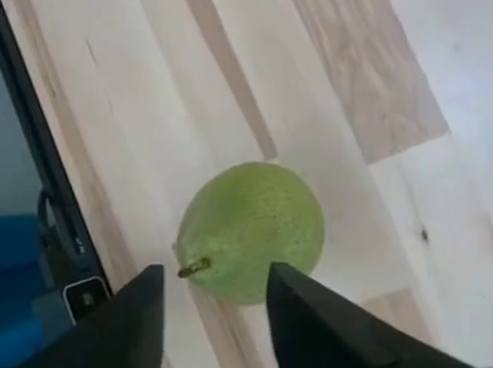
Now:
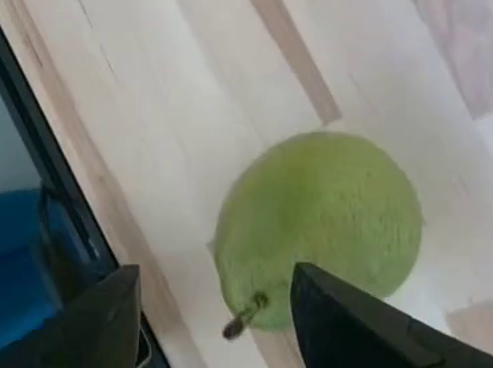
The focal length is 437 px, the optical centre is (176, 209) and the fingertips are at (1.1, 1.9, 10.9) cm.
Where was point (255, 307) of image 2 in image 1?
[199, 265]
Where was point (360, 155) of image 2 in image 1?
[287, 179]
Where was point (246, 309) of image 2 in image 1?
[191, 265]
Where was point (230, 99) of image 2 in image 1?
[198, 134]
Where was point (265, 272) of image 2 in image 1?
[209, 243]
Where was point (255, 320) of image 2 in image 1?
[196, 276]
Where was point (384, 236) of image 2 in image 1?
[293, 234]
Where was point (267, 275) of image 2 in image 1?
[211, 245]
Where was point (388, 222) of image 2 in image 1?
[297, 224]
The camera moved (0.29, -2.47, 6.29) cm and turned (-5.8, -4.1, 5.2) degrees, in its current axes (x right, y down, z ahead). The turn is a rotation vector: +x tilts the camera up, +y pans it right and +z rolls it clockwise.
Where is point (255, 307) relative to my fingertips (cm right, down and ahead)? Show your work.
Match in image 1: (199, 265)
Lens distortion: small
Without the rotation = (199, 265) rotated by (5.8, 4.1, -5.2) degrees = (233, 217)
Shift in y = 217 − 307 = -90 px
Pixels from centre = 217 − 209 = 8 px
Depth = (focal length × move down − pixels from centre × move ahead) ÷ shift = (437 × (-2.47) − 8 × 6.29) ÷ (-90) = (-1079.39 − 50.32) ÷ (-90) = -1129.71 ÷ (-90) = 12.6 cm
Right of the camera = (x − centre x) × depth ÷ focal length = (255 − 176) × 12.6 ÷ 437 = 2.3 cm
Down from the camera = (y − centre y) × depth ÷ focal length = (307 − 209) × 12.6 ÷ 437 = 2.8 cm
Offset = (right, down, depth) − fingertips = (2.3, 2.8, 12.6) − (1.1, 1.9, 10.9) = (1.2, 0.9, 1.7) cm
Between the fingers? maybe
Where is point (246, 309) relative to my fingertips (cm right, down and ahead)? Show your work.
Match in image 1: (191, 265)
Lens distortion: small
Without the rotation = (191, 265) rotated by (5.8, 4.1, -5.2) degrees = (225, 218)
Shift in y = 218 − 309 = -91 px
Pixels from centre = 218 − 209 = 9 px
Depth = (focal length × move down − pixels from centre × move ahead) ÷ shift = (437 × (-2.47) − 9 × 6.29) ÷ (-91) = (-1079.39 − 56.61) ÷ (-91) = -1136 ÷ (-91) = 12.5 cm
Right of the camera = (x − centre x) × depth ÷ focal length = (246 − 176) × 12.5 ÷ 437 = 2.0 cm
Down from the camera = (y − centre y) × depth ÷ focal length = (309 − 209) × 12.5 ÷ 437 = 2.9 cm
Offset = (right, down, depth) − fingertips = (2.0, 2.9, 12.5) − (1.1, 1.9, 10.9) = (0.9, 1.0, 1.6) cm
Between the fingers? maybe
